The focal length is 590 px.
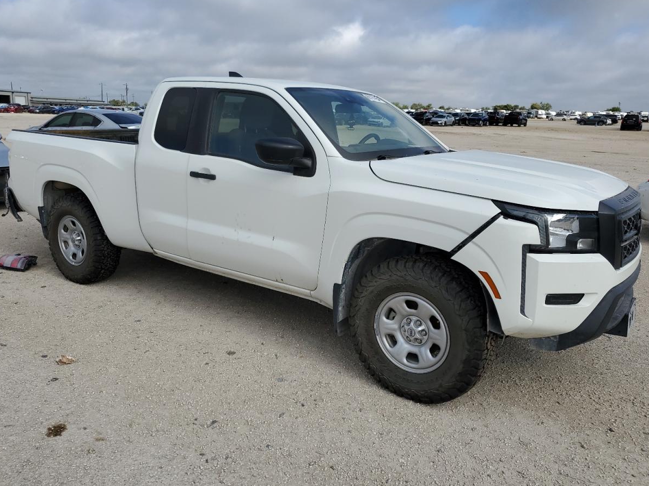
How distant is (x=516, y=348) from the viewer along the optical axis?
14.5ft

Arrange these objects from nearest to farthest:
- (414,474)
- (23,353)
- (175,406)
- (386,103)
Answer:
(414,474), (175,406), (23,353), (386,103)

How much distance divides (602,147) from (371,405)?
30.0 metres

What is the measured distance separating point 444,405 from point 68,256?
12.3ft

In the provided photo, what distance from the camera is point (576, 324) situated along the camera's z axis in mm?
3153

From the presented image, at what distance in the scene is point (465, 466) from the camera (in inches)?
118

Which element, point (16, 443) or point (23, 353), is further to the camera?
point (23, 353)

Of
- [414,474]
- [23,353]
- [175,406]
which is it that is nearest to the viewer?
[414,474]

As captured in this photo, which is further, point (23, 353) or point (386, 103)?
point (386, 103)

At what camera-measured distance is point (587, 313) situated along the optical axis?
3.15 metres

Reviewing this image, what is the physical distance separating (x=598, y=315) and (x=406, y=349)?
1.07 meters

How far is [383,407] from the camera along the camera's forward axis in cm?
351

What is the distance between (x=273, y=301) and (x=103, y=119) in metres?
9.57

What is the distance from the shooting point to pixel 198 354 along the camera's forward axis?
4.12 m

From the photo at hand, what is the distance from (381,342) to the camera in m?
3.62

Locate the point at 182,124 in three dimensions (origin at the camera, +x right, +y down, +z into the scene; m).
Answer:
(-1.10, -0.92, 4.55)

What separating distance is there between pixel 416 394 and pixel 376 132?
1.88 m

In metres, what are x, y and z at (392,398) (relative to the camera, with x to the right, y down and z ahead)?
(0.42, 0.95, 3.63)

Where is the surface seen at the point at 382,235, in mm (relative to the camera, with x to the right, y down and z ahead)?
(340, -47, 3474)

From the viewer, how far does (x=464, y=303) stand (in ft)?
10.7

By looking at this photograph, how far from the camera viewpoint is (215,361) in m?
4.03

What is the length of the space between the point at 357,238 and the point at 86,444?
6.11 feet

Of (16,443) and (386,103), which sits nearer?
(16,443)
